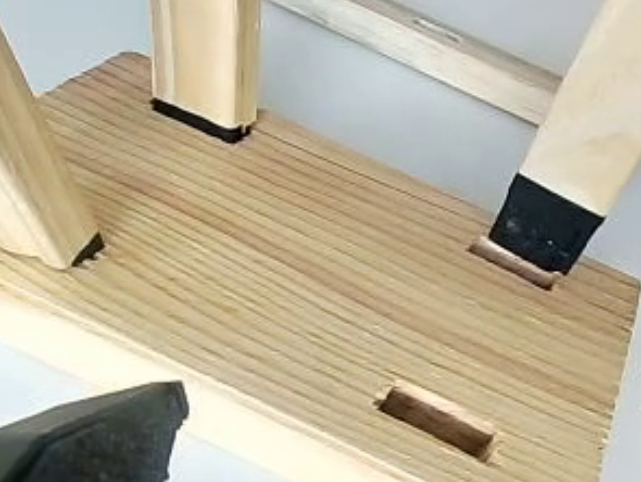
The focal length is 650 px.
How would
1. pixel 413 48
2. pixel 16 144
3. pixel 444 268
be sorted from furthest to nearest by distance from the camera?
pixel 413 48 → pixel 444 268 → pixel 16 144

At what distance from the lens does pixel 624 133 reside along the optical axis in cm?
21.6

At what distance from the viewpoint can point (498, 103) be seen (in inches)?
15.33

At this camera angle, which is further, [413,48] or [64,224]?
[413,48]

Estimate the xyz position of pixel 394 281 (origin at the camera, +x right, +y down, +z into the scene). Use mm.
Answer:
(27, 15, 242)

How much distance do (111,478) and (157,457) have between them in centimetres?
1.4

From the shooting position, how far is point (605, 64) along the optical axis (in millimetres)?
212

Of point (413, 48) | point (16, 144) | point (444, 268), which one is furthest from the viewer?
point (413, 48)

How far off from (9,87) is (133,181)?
0.253 ft

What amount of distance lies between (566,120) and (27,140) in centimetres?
16.3

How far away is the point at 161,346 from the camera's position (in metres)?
0.200

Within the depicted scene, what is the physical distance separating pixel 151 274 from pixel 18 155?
2.07 inches

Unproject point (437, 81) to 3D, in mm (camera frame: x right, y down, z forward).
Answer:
(71, -93, 408)

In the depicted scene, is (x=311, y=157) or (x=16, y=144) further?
(x=311, y=157)

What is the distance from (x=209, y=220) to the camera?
0.822 feet

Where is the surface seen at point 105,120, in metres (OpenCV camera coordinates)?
(-0.084, -0.046, 0.285)

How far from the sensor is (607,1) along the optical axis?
20.6 cm

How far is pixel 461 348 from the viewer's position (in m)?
0.220

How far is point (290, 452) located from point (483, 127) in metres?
0.255

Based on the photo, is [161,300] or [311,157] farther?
[311,157]

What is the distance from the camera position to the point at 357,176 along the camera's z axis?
0.291 metres

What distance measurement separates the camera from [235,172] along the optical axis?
10.80 inches

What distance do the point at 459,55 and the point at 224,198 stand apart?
0.196m
